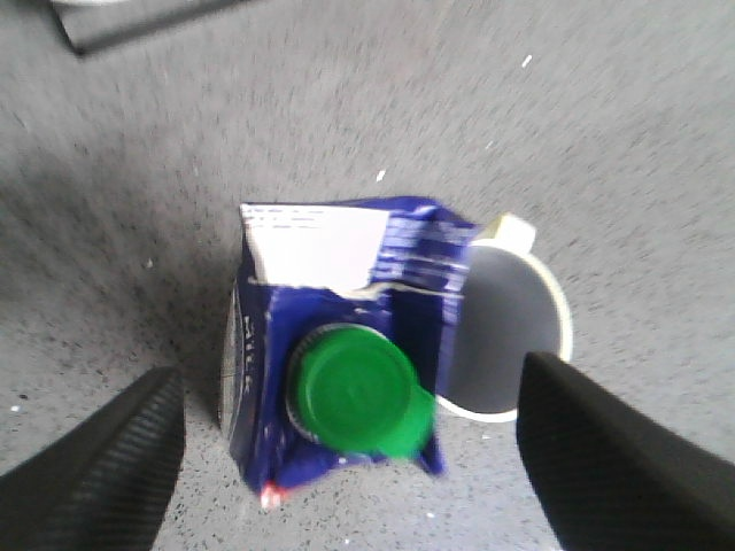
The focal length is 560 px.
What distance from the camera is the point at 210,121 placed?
0.37 metres

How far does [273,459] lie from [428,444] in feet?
0.15

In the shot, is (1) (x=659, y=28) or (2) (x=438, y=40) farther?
(1) (x=659, y=28)

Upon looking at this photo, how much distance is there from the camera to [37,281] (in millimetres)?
326

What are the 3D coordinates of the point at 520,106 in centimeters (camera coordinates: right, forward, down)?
(11.6, 42.8, -10.9)

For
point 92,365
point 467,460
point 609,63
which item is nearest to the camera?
point 92,365

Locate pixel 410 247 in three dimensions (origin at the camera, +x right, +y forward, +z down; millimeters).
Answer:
(13, 172, -1)

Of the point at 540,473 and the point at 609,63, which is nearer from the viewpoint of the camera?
the point at 540,473

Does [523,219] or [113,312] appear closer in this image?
[113,312]

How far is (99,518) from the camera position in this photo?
7.4 cm

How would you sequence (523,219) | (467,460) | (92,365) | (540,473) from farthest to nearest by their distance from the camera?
(523,219) → (467,460) → (92,365) → (540,473)

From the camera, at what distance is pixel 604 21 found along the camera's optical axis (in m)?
0.46

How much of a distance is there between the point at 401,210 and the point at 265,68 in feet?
0.86

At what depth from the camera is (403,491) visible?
0.34 meters

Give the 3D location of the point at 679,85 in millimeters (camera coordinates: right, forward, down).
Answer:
(251, 457, -132)

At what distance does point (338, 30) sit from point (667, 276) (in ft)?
0.98

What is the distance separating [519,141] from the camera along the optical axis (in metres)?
0.42

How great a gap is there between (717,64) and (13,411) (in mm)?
561

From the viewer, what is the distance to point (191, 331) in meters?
0.34

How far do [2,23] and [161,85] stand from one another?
0.10m

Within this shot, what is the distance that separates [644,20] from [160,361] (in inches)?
17.88

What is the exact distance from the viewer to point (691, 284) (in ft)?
1.35

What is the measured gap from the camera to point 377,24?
1.382 feet
